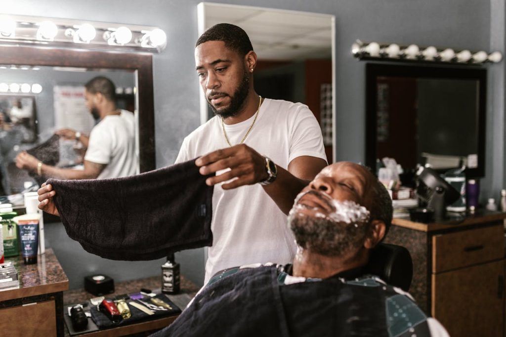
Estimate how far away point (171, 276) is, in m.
2.182
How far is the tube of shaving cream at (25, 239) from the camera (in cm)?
193.4
